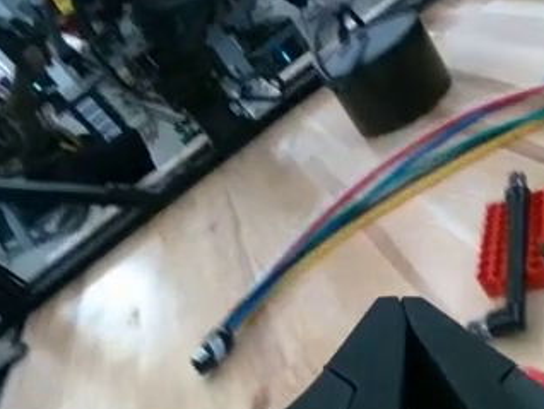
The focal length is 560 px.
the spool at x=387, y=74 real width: 10.0 cm
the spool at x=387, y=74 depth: 48.4 cm
